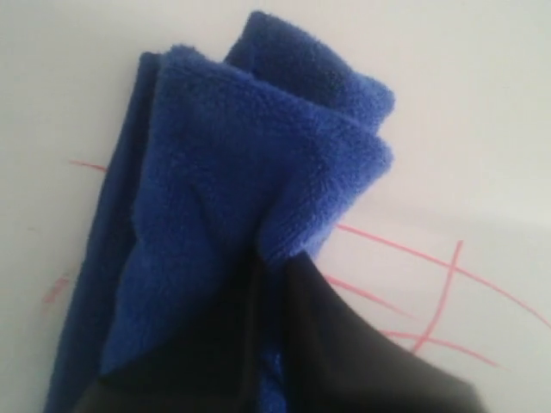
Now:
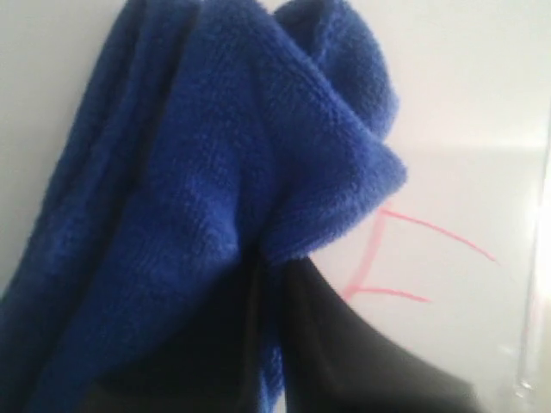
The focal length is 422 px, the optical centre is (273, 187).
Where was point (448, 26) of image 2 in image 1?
[536, 127]
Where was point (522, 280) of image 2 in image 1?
out of view
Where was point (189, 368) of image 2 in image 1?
on the gripper
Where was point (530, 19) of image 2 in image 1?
out of view
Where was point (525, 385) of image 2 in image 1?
out of view
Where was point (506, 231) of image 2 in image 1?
out of view
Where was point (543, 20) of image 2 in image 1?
out of view
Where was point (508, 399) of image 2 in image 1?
out of view
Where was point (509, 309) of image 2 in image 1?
out of view
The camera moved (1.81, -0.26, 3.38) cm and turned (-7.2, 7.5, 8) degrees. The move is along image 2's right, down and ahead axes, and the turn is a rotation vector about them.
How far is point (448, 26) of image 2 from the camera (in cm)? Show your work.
In image 1: (536, 127)
Lens distortion: small
Without the rotation = (536, 127) rotated by (7.2, -7.5, -8) degrees = (458, 46)
Shift in y = 46 - 26 = 20 px
Pixels from centre = 46 - 187 = -141 px
Depth = (focal length * move down - pixels from centre * move ahead) / shift = (422 * (-0.26) - (-141) * 3.38) / 20 = (-109.72 - (-476.58)) / 20 = 366.86 / 20 = 18.3 cm
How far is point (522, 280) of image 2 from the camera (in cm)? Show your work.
In image 1: out of view, so can't triangulate
Estimated depth: about 23.5 cm
